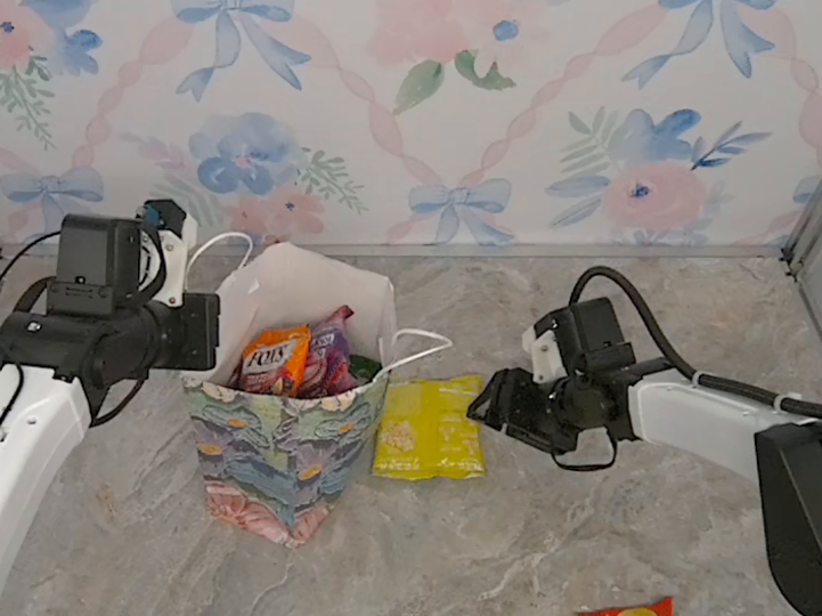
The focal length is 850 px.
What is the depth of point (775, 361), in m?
1.111
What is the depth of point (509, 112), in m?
1.098
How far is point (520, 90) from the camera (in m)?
1.076
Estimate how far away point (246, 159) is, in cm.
114.9
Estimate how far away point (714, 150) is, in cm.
114.6
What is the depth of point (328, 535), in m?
0.956
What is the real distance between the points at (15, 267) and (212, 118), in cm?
50.5
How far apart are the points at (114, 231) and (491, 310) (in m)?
0.655
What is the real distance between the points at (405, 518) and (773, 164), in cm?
69.6
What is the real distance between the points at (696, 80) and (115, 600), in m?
0.920
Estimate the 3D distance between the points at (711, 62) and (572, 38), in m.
0.177
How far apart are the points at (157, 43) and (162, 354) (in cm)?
48.5
